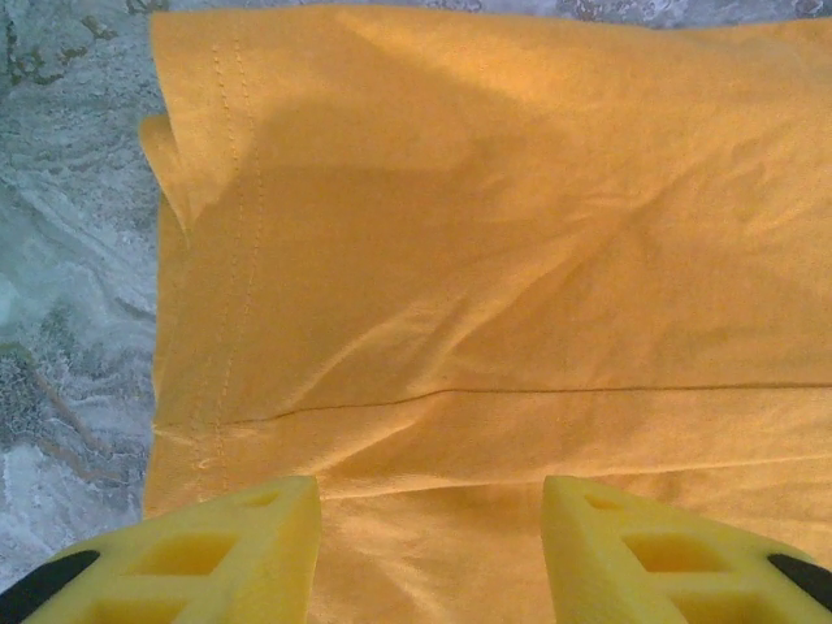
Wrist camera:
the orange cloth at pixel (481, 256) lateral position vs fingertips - 1.5cm to the right
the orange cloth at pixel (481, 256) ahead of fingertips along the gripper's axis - 7.3cm
